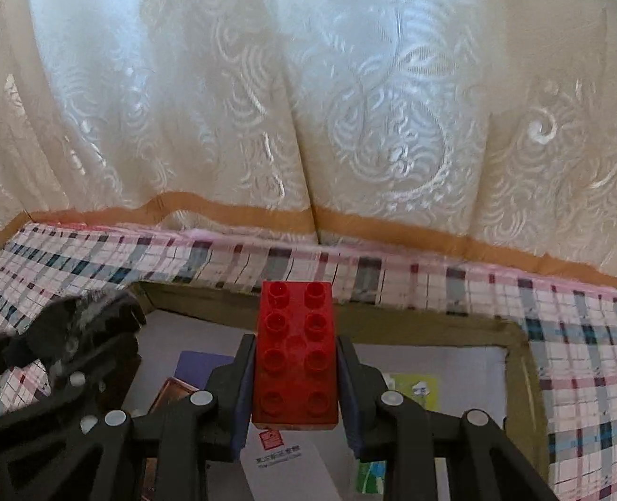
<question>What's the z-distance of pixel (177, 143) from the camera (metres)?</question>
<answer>0.263 metres</answer>
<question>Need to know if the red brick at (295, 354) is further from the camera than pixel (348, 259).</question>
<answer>nope</answer>
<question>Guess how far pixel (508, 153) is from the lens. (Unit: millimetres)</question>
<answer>184 millimetres</answer>
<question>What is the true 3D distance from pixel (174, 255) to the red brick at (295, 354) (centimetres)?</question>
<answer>23.3 centimetres</answer>
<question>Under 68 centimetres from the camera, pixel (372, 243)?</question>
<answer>yep</answer>
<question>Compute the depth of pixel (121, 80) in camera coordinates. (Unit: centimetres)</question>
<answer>22.3 centimetres</answer>
